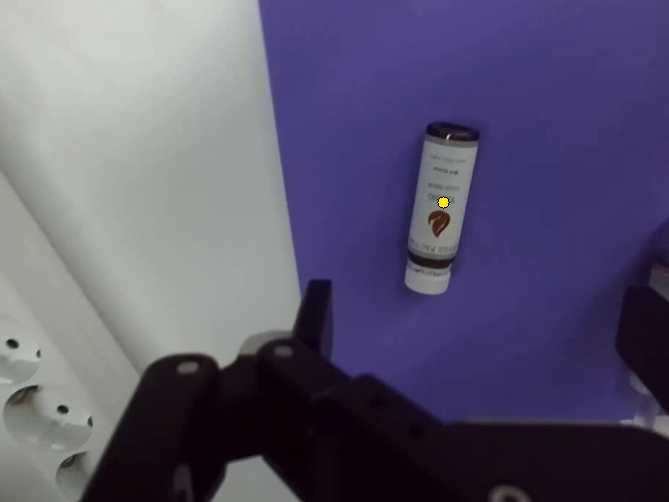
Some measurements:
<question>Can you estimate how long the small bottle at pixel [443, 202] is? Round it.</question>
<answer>around 8cm</answer>
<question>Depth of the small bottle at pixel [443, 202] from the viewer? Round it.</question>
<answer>around 24cm</answer>
